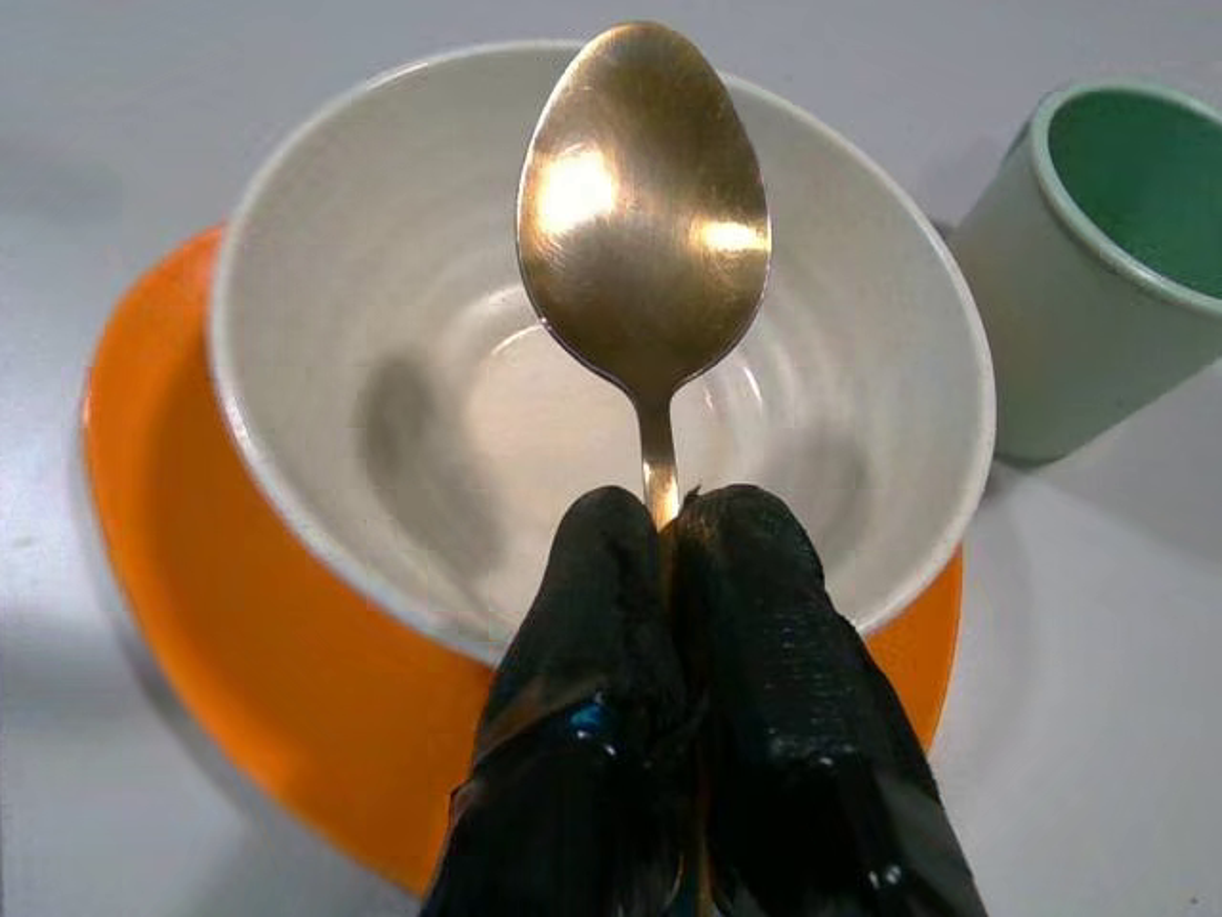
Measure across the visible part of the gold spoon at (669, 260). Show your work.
Actual span ~ 4.0 cm
Opposite edges: (544, 323), (766, 212)
Apparent span = sqrt((766 - 544)**2 + (323 - 212)**2) = 248 px
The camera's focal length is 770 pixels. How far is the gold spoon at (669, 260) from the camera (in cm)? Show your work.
Depth = focal length * actual span / apparent span = 770 * 4.0 / 248 = 12.4 cm
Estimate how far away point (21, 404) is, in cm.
18.7
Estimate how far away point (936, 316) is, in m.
0.185
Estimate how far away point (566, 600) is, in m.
0.070
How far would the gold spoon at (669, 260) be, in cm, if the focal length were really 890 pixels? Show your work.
Depth = focal length * actual span / apparent span = 890 * 4.0 / 248 = 14.4 cm
